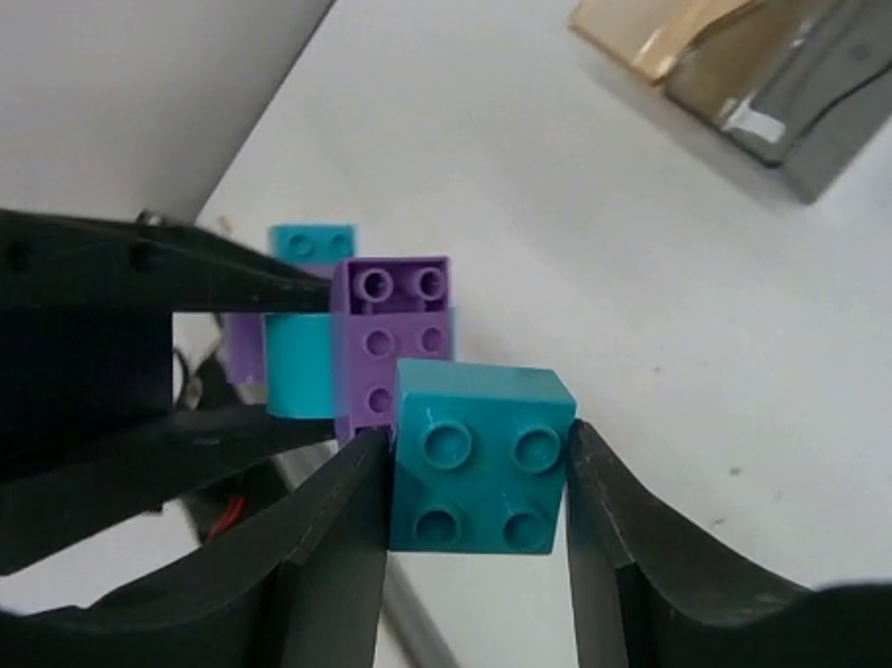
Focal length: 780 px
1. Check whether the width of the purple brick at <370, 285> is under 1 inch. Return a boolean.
true
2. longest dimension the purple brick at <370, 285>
1.2 inches.
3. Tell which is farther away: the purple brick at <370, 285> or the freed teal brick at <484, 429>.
It's the purple brick.
